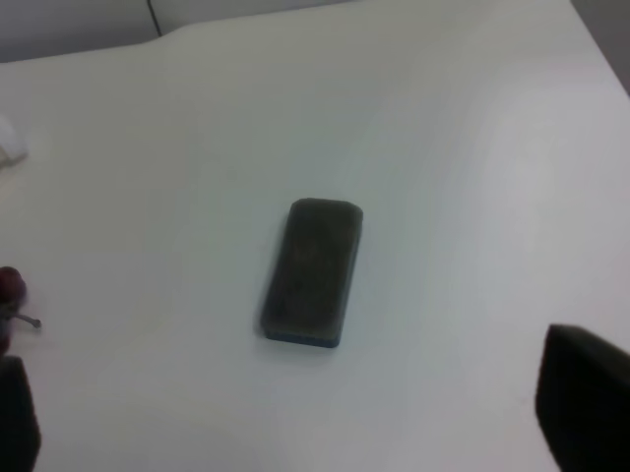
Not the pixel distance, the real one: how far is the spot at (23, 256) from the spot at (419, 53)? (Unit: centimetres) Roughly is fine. 37 cm
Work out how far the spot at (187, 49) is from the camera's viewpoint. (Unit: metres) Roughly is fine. 0.57 m
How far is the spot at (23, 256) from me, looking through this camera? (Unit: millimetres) 449 mm
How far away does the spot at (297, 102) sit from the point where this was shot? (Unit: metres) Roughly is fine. 0.52 m
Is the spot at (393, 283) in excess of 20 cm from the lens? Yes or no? yes
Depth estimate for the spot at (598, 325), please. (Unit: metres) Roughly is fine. 0.38 m
